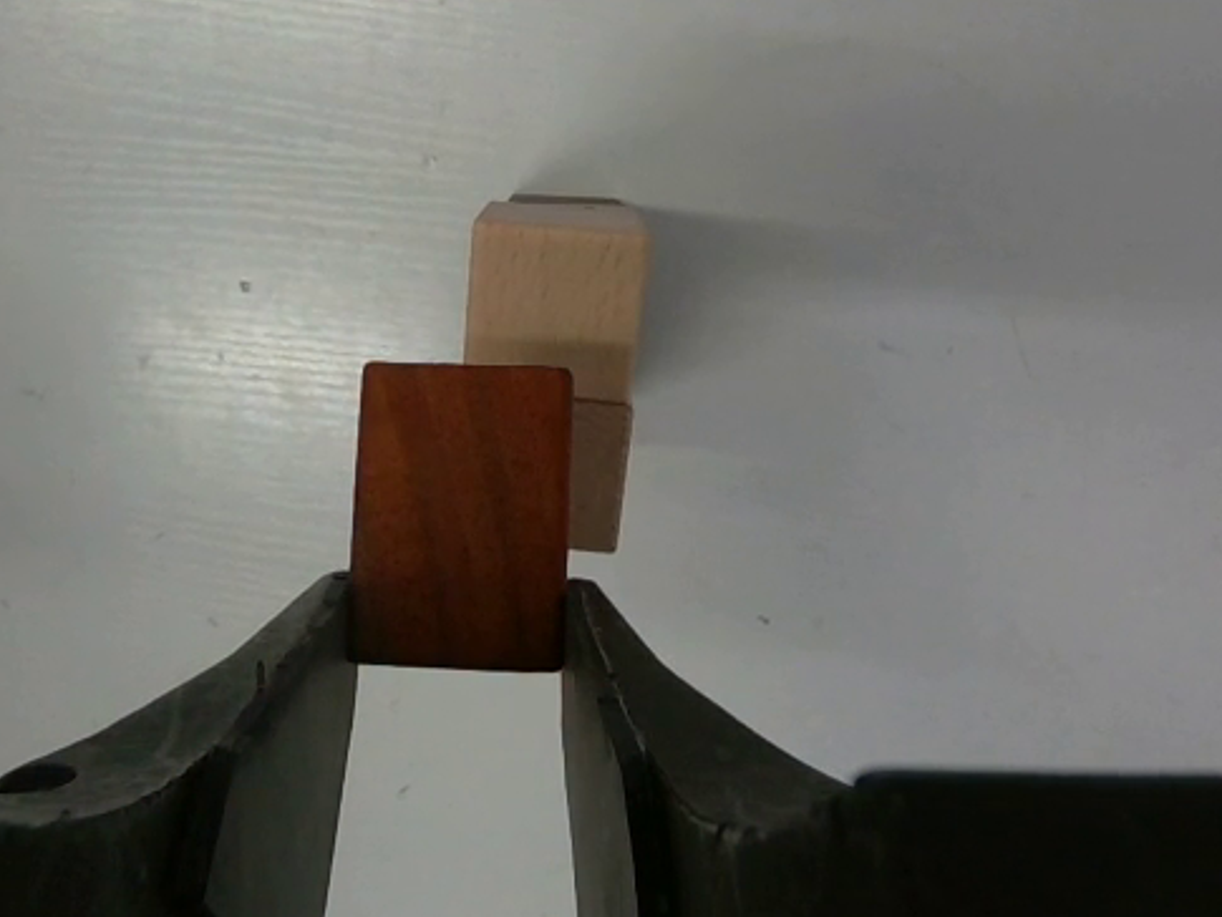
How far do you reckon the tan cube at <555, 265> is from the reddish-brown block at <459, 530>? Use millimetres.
54
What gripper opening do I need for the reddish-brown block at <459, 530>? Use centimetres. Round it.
3
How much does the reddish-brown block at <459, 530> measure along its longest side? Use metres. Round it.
0.04
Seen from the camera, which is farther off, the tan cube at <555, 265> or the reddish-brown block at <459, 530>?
tan cube
